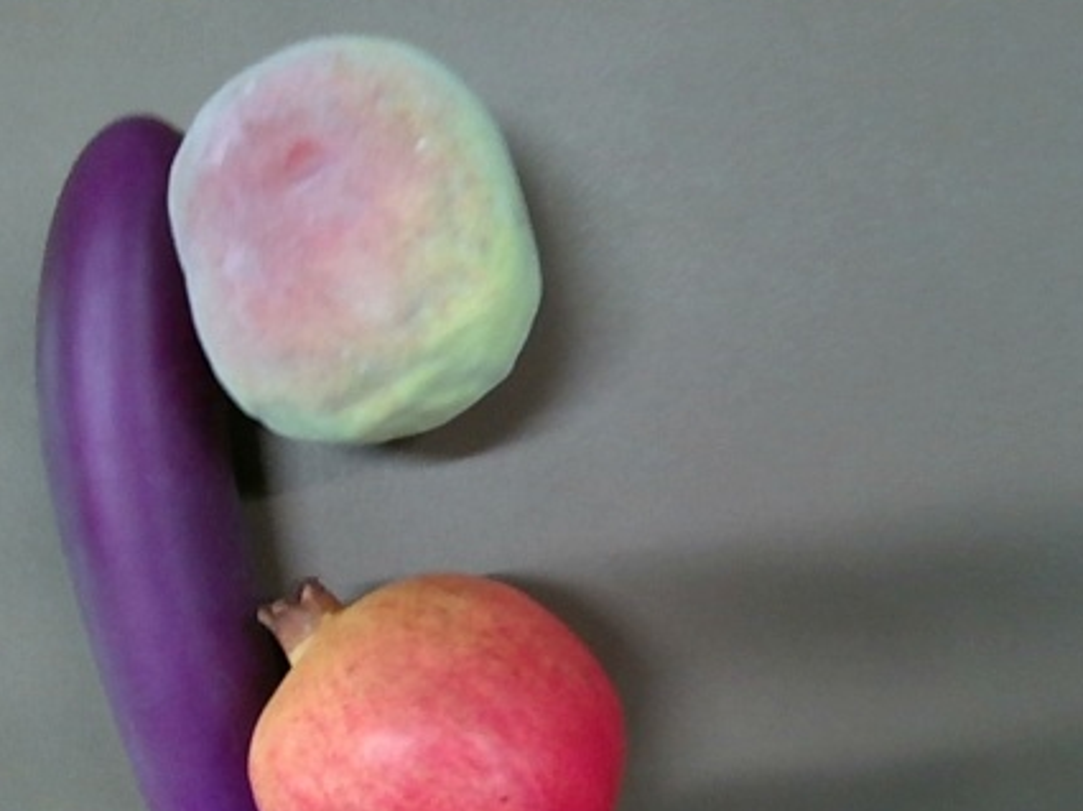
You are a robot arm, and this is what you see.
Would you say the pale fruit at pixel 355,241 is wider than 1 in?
yes

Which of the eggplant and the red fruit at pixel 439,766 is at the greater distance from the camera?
the eggplant

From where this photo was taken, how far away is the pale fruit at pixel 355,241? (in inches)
approx. 6.7 in

